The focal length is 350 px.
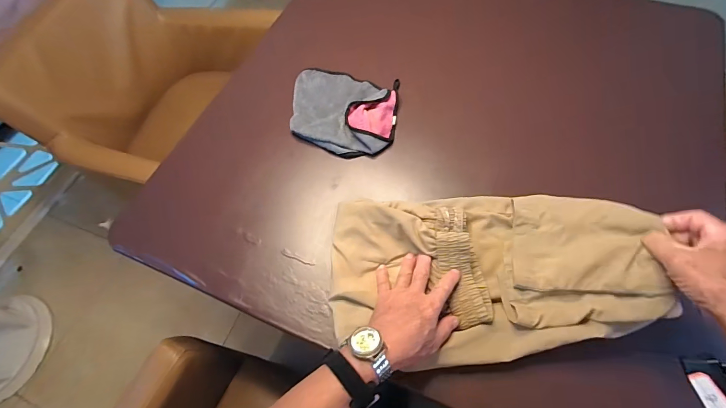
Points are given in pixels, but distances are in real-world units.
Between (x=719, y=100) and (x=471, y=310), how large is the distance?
2.167ft

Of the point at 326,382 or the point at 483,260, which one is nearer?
the point at 326,382

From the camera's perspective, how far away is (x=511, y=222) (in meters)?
0.574

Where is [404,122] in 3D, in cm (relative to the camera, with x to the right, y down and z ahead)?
(8.4, -16.4, 71.0)

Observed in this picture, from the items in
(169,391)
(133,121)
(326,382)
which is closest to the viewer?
(326,382)

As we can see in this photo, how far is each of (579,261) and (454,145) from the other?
317 mm

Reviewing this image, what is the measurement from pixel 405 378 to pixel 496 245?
0.241 metres

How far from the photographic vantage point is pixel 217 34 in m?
1.264

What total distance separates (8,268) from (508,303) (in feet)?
6.483

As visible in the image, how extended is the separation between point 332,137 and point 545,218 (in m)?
0.393

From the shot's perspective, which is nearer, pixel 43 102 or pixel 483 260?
pixel 483 260

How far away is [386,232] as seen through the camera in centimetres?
56.7

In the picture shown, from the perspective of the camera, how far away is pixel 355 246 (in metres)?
0.574

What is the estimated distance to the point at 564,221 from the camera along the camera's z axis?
537 mm

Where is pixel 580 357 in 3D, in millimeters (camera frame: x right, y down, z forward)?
(375, 265, 611)

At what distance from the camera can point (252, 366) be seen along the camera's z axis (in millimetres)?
843

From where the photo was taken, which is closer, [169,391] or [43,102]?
[169,391]

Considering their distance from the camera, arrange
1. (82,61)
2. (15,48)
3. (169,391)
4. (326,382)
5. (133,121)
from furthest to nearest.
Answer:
(133,121), (82,61), (15,48), (169,391), (326,382)

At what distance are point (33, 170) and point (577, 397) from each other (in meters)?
2.305

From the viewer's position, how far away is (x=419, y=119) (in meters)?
0.713

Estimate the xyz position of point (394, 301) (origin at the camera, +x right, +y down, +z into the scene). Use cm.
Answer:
(4.1, 12.9, 46.8)

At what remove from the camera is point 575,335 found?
1.529ft

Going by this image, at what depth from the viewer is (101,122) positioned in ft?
3.466
